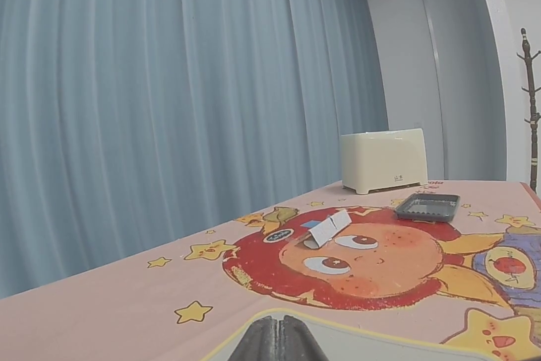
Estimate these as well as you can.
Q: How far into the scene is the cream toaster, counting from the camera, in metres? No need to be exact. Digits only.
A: 0.63
